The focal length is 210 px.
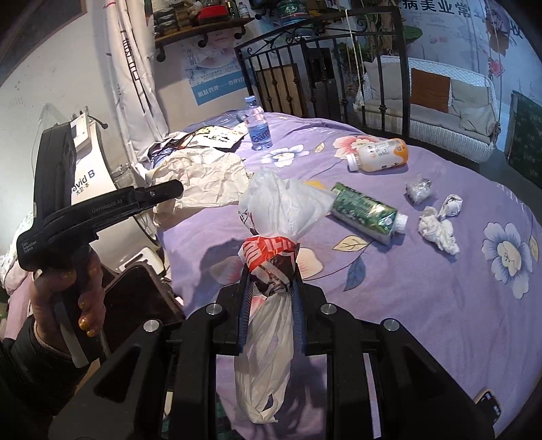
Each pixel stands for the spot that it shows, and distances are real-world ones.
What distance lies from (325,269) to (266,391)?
0.201 metres

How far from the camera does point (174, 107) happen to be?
1.196 meters

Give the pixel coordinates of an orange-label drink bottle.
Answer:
(379, 154)

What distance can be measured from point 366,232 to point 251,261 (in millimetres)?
219

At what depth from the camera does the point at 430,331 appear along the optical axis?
0.161 metres

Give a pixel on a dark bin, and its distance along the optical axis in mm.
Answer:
[136,298], 444 mm

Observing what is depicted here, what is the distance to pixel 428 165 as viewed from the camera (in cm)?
35.6

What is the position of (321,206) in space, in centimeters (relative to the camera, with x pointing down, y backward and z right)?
(-0.8, -13.6, 3.3)

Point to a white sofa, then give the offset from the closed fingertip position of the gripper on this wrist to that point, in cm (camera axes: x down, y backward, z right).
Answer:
[420, 114], offset (-74.2, -87.0, 99.4)

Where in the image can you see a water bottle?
[259,127]

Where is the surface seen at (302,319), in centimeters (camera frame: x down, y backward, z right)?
(4.1, -7.9, 1.3)

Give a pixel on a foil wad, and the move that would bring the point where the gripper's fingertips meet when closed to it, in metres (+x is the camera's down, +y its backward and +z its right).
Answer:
(418, 188), offset (-0.091, -0.167, 0.255)

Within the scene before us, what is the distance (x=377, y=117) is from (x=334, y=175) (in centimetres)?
113.3

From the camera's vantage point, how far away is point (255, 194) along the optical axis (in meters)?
0.142

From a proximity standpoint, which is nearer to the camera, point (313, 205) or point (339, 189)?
point (313, 205)

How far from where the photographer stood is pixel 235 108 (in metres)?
1.469

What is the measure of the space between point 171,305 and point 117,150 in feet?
4.262

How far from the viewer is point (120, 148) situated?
108.1 centimetres

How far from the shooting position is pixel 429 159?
364mm

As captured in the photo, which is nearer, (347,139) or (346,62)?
(347,139)

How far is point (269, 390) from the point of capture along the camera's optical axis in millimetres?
88

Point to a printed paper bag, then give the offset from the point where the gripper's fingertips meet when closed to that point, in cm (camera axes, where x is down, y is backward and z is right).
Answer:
(220, 137), offset (-33.0, -56.3, -18.5)

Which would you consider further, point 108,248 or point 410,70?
point 410,70
